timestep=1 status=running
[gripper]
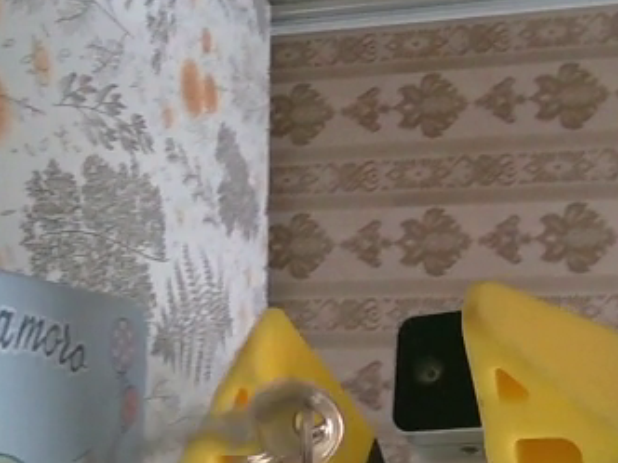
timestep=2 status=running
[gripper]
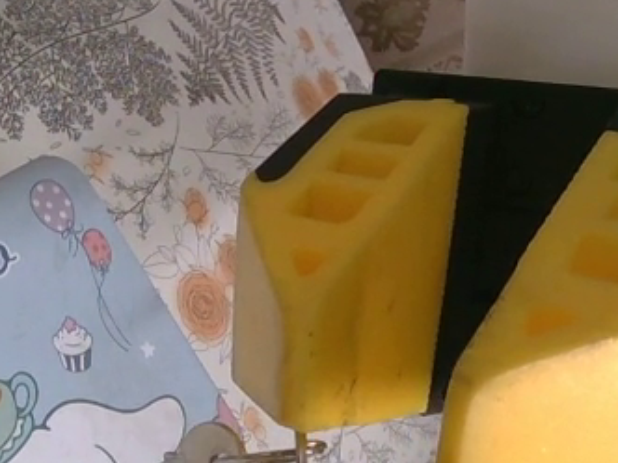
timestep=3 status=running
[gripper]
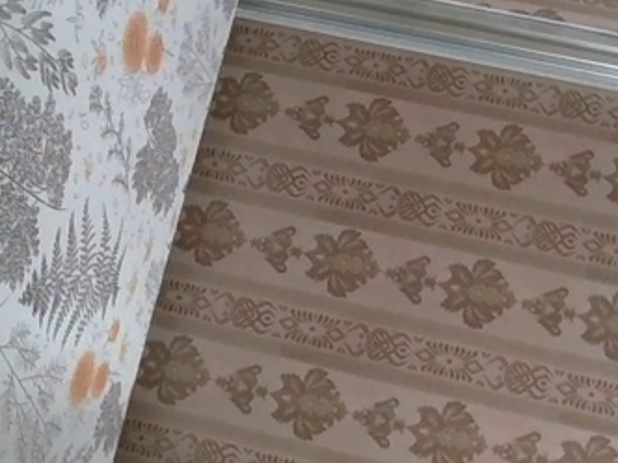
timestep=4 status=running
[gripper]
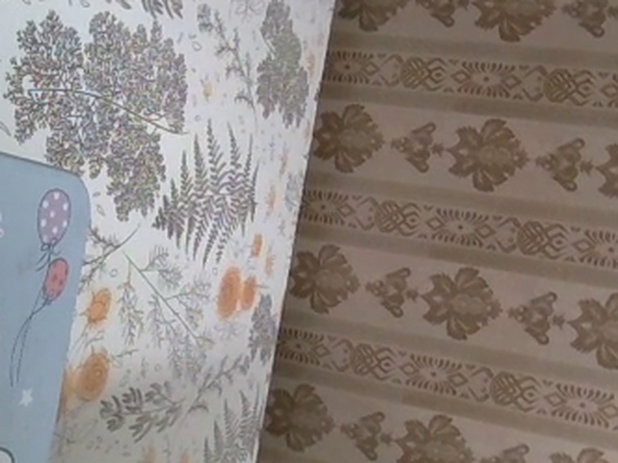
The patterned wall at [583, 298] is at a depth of 65 cm.
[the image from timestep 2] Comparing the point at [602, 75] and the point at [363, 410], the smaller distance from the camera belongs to the point at [363, 410].
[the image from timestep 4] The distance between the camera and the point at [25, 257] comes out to 20 cm.
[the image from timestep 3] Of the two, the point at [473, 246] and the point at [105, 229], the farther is the point at [473, 246].
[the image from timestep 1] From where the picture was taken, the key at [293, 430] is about 13 cm away.
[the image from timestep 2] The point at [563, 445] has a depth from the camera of 8 cm.
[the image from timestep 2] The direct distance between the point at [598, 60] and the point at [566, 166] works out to 2 cm.
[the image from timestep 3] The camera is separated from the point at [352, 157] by 74 cm.
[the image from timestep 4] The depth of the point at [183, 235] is 46 cm.
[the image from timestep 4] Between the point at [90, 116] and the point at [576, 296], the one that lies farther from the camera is the point at [576, 296].
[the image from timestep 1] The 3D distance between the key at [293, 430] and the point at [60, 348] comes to 8 cm.
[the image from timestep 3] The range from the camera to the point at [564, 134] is 74 cm.
